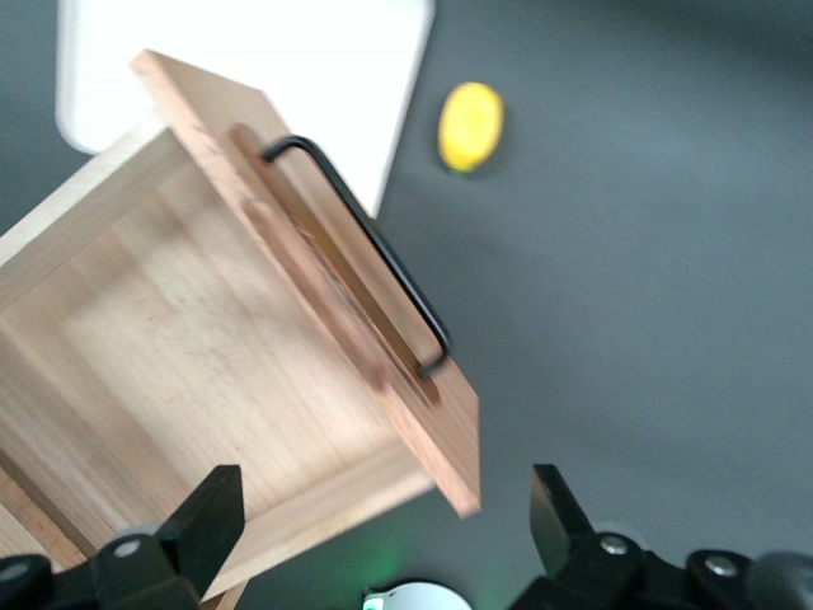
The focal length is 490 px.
Looking at the front of a transparency of this image, is the yellow lemon on the right or left of the handle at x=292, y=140?
Answer:
right
Sweeping the yellow lemon away from the handle means moving it which way in the image, left or right?
Answer:
right
Lowering the maximum range of a depth filter until one of the yellow lemon or the handle is dropped, which goes first?
Answer:
the yellow lemon
Assuming identical actual sizes, which would cover more pixels: the handle or the yellow lemon?
Answer:
the handle
